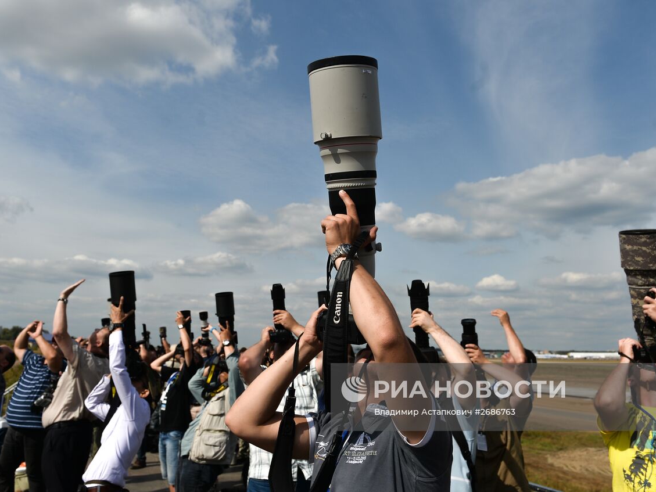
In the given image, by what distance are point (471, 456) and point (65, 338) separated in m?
4.12

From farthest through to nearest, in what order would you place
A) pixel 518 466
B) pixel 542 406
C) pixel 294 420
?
pixel 542 406 > pixel 518 466 > pixel 294 420

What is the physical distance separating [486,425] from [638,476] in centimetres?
117

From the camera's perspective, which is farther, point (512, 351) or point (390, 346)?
point (512, 351)

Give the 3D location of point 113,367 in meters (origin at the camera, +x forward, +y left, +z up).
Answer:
(5.07, 1.89, -1.07)

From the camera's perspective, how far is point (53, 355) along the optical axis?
20.8 feet

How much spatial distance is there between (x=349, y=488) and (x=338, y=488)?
0.05m

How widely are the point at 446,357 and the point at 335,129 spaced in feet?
5.46

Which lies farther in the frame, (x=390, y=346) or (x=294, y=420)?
(x=294, y=420)

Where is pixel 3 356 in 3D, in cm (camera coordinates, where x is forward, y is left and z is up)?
(696, 391, -133)

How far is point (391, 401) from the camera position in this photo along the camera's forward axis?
2.21 m

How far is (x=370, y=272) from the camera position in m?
2.92

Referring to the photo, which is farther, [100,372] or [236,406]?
[100,372]

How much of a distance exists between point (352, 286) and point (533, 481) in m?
9.95

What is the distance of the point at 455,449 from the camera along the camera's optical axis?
4.09 metres

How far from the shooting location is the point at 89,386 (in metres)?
6.28

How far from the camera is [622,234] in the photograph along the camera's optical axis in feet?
11.7

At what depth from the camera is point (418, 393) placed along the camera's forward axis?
2122 mm

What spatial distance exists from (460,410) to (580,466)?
33.2 feet

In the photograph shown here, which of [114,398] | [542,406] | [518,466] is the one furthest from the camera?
[542,406]

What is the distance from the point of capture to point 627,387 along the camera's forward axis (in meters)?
3.87

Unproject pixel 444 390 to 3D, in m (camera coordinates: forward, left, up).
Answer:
(3.80, -0.77, -0.96)

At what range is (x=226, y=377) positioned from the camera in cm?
739
